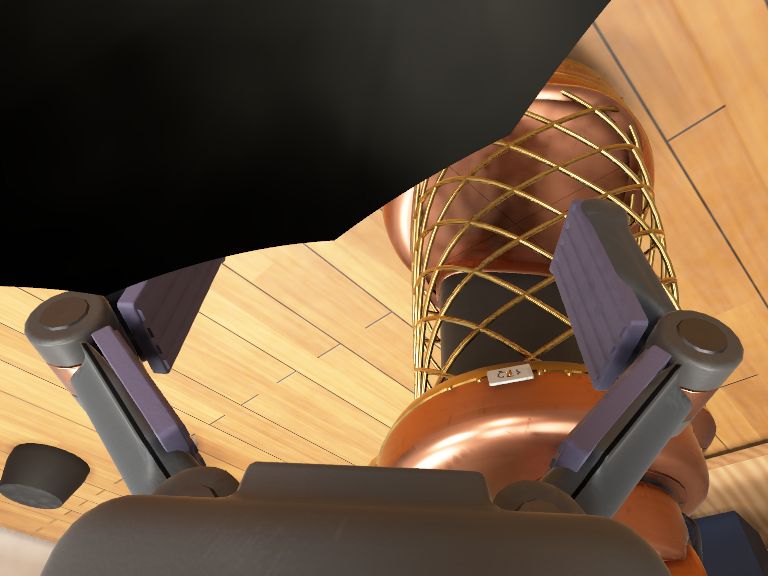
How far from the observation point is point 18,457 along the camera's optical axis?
7.326 feet

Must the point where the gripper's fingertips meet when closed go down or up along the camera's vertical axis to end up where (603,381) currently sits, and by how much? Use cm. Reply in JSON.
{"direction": "down", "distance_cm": 3.8}

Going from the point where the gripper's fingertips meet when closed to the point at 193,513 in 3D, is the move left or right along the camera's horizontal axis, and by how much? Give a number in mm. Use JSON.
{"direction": "left", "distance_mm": 23}

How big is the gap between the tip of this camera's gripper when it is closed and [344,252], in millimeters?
1211

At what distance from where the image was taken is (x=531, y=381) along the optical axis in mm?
472

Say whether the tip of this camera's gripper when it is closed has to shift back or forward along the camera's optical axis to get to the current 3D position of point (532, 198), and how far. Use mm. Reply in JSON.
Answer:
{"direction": "forward", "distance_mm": 566}

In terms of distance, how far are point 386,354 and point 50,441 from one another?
69.50 inches

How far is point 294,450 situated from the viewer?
2.153m

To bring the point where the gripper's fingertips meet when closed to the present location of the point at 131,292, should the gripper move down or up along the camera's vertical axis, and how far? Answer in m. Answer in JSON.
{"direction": "down", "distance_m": 0.018}

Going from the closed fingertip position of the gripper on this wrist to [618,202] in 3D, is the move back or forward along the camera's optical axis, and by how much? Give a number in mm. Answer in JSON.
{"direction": "forward", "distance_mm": 567}

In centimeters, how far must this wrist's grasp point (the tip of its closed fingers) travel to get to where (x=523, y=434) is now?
37.9

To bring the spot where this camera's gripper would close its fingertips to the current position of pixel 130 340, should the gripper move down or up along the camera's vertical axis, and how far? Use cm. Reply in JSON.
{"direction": "down", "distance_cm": 2.9}

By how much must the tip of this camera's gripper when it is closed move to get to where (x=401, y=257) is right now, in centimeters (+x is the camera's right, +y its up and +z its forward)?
(3.9, 5.3, 96.3)

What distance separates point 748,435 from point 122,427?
232.7 cm

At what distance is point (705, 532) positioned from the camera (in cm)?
214.4

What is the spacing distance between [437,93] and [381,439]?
83.20 inches

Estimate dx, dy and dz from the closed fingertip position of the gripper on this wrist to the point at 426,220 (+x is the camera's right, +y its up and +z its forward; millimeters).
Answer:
(73, 100, 690)

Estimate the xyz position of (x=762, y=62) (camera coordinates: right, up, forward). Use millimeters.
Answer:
(741, 442, 936)

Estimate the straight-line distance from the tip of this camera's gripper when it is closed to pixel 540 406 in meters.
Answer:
0.373

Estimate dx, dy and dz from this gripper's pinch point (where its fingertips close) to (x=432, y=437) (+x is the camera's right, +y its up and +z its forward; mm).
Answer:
(49, -171, 357)
